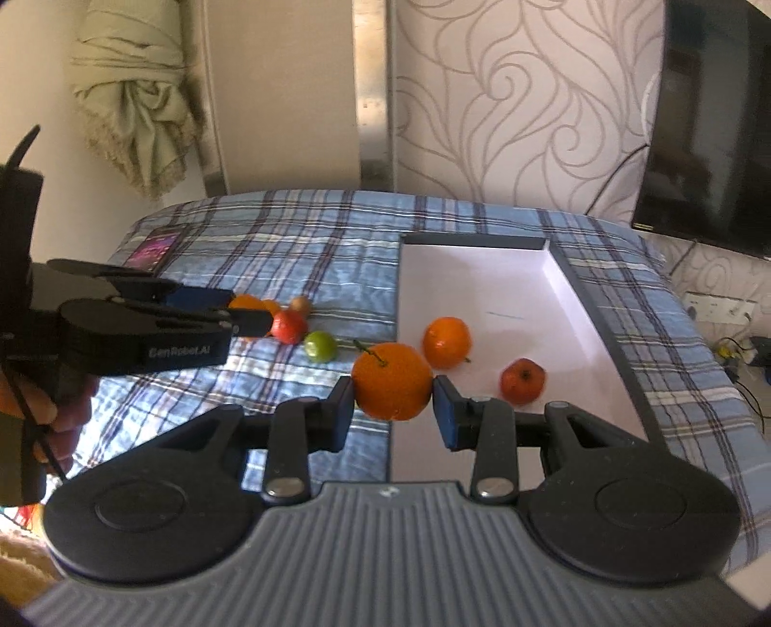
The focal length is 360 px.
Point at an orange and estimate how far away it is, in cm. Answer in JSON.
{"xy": [392, 377], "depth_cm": 13.9}
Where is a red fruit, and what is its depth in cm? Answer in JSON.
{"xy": [290, 327], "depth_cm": 29.6}
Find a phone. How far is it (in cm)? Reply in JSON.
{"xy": [151, 257], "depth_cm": 42.9}
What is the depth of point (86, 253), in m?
0.491
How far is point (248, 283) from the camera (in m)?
0.385
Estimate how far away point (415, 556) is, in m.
0.041
